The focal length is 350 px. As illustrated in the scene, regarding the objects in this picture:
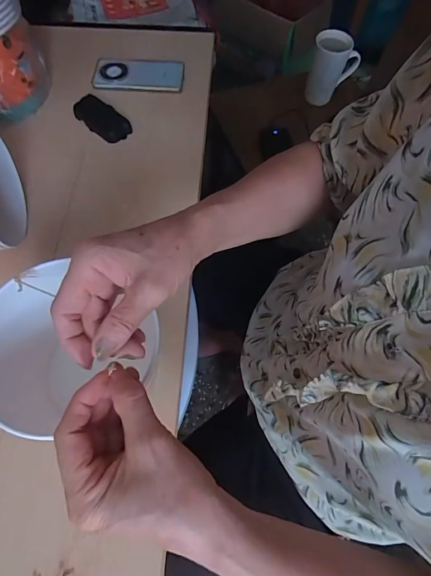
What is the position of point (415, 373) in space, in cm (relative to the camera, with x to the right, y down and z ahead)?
(13.0, 5.6, 23.1)

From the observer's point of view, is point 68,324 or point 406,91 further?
point 406,91

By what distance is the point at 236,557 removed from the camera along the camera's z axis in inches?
8.32

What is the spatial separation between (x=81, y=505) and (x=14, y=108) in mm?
630

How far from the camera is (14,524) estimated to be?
16.97 inches

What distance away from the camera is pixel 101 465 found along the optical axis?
8.80 inches

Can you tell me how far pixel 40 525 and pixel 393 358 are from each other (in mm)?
457

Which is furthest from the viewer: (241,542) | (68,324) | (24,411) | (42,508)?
(42,508)

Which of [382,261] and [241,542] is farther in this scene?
[382,261]

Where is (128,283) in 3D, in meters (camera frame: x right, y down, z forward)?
(-0.062, -0.003, 0.255)

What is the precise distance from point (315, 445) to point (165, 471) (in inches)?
7.77

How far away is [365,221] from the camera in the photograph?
0.30m

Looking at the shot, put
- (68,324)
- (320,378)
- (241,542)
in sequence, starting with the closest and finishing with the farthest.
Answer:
(241,542), (68,324), (320,378)

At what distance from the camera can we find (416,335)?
0.23 metres

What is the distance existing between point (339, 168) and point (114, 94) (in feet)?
1.65

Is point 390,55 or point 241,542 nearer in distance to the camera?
point 241,542

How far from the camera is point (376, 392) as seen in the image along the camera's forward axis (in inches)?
9.28

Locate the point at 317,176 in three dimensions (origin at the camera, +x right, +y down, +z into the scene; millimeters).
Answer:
(108, -118, 375)

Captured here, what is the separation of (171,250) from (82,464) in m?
0.15

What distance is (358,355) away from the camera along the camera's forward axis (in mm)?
275

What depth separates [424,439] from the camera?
20.7 cm

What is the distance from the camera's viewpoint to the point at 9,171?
485 mm

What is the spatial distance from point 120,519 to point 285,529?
12.0 cm
